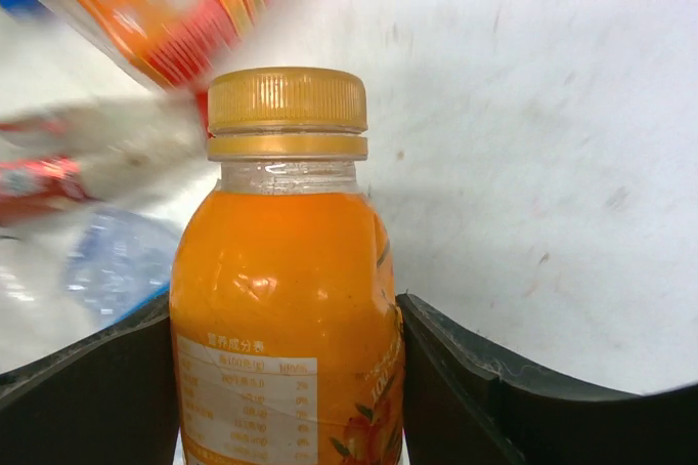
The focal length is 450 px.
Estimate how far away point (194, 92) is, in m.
0.252
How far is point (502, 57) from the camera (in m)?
0.262
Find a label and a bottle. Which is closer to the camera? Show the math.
Label: at (169, 35), depth ≈ 21.1 cm
Bottle: at (287, 328), depth ≈ 9.2 cm
Compare the depths: 9.2 < 21.1
Closer to the camera: bottle
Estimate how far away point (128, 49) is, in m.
0.209
